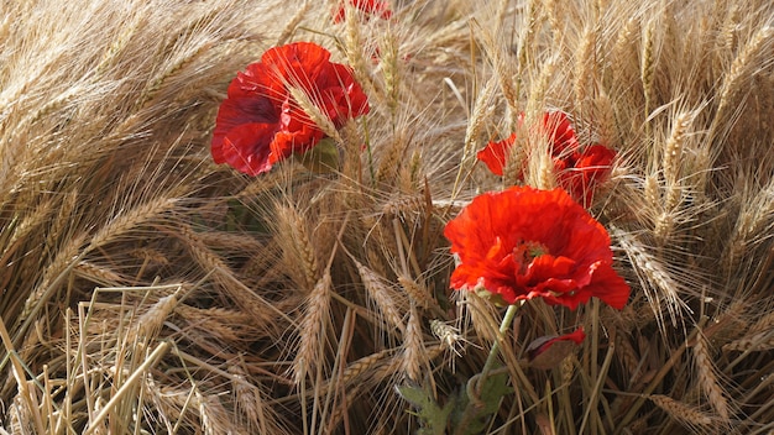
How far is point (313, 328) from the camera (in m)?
1.27
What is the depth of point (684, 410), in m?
1.27
